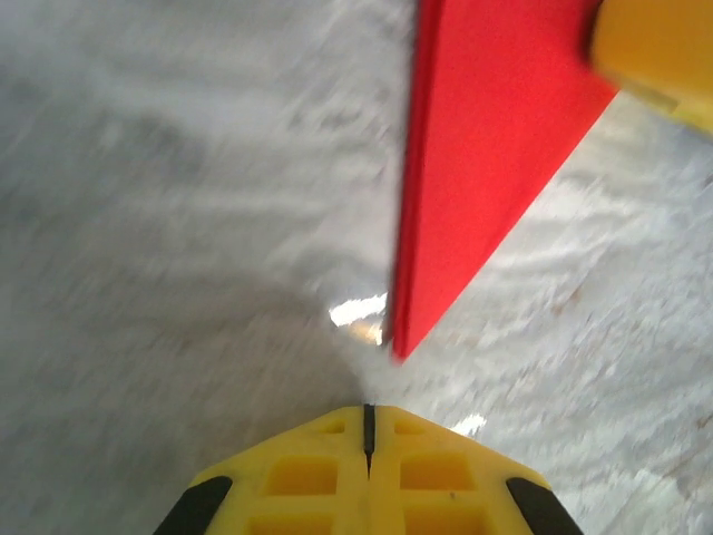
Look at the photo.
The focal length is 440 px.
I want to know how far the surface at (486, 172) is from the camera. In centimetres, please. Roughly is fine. 9 cm.
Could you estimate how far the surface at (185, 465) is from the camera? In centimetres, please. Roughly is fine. 8 cm.
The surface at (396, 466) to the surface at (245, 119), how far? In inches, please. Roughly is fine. 2 in.
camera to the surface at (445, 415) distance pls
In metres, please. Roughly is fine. 0.11 m.
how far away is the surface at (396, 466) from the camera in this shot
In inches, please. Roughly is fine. 3 in.
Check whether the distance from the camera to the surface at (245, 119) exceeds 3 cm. Yes.
